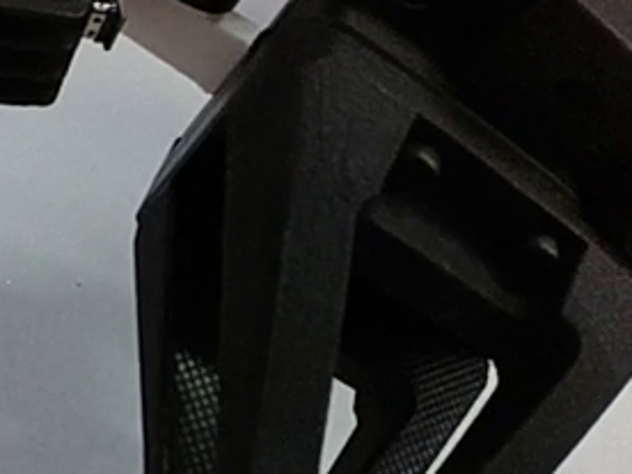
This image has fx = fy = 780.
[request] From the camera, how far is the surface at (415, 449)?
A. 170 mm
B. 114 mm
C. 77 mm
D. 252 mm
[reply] B
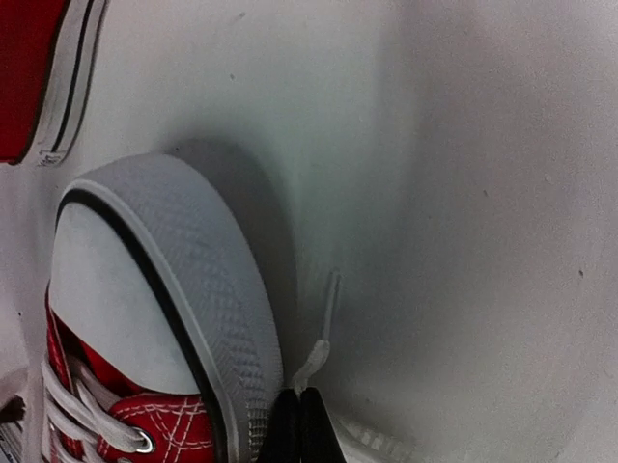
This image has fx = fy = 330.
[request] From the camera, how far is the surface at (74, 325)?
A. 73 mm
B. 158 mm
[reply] A
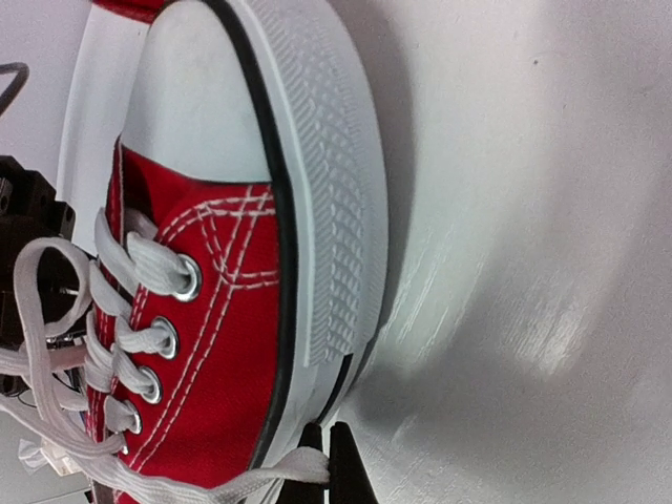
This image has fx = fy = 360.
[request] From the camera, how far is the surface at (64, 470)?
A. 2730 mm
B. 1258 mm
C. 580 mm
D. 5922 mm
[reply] C
